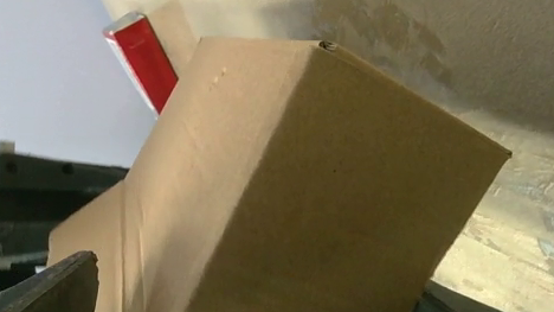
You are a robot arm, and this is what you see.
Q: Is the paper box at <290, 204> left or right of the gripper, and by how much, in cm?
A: 1.2 centimeters to the right or so.
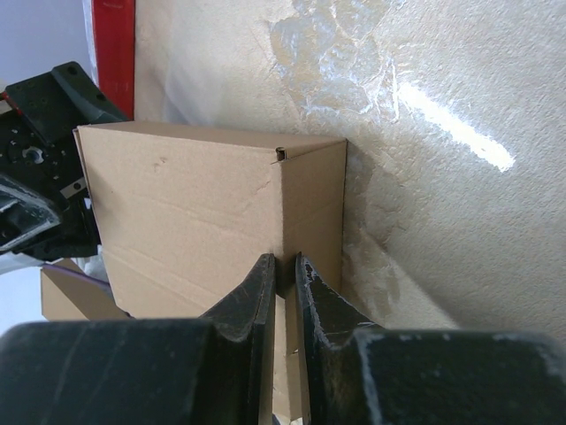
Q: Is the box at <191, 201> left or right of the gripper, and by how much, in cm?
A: 4.8 centimeters to the left or so.
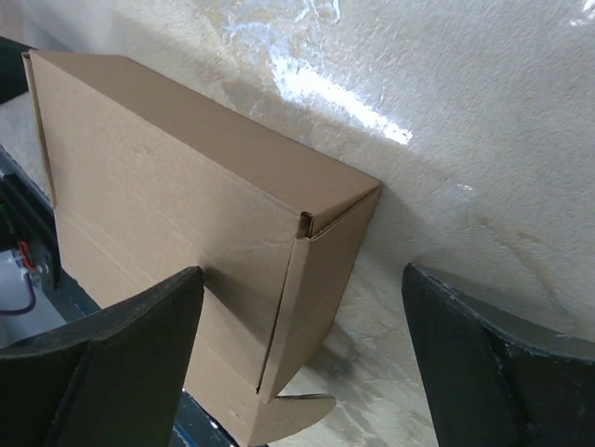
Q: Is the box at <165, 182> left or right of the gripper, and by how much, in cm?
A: 5.5 centimeters to the left or so.
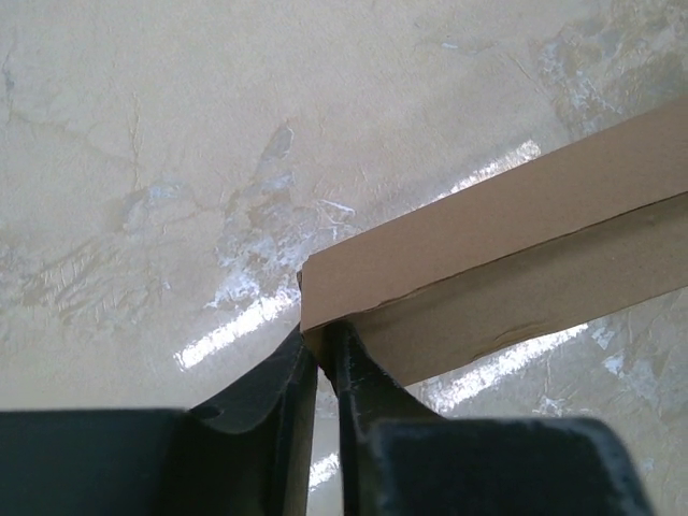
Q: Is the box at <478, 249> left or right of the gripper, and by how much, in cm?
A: 4.8 centimeters to the right or so.
